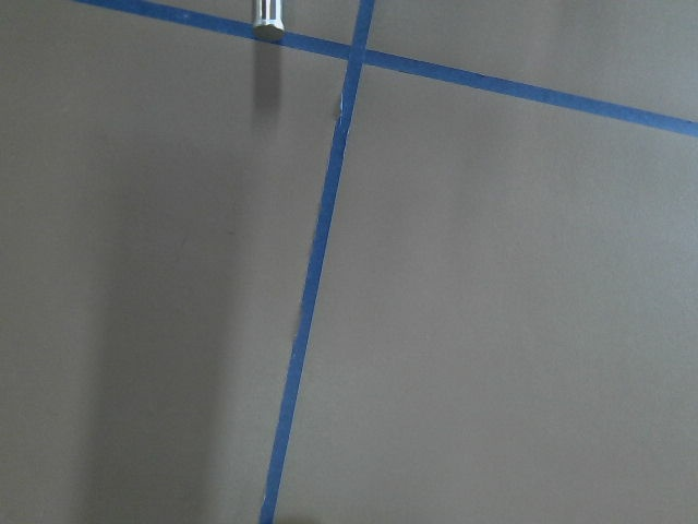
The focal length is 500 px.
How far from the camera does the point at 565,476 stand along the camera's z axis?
382 millimetres

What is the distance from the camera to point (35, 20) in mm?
338

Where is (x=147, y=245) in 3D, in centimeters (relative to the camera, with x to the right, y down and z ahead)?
(-14.1, -1.1, 35.1)

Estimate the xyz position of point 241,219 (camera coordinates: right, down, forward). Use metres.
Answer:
(-0.076, -0.028, 0.355)

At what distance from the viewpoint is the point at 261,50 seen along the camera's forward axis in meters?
0.350

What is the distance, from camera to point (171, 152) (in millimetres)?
349

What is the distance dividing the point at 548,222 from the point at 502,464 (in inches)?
7.23

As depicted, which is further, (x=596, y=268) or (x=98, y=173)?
(x=596, y=268)

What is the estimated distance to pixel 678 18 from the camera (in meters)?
0.369

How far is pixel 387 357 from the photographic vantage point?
367 mm

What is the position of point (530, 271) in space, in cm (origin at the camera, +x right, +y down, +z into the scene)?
(13.3, 0.8, 37.1)

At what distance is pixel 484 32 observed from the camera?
360 mm

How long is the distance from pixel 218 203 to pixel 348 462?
0.209m

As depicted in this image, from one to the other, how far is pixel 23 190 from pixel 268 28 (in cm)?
20.2

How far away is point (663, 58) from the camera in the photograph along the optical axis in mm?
370

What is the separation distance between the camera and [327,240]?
36.0 cm

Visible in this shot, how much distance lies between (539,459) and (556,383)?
59mm

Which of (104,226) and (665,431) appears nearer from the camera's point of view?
(104,226)

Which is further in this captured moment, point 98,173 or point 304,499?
point 304,499

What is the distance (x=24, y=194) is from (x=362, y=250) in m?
0.235

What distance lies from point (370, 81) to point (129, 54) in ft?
0.544
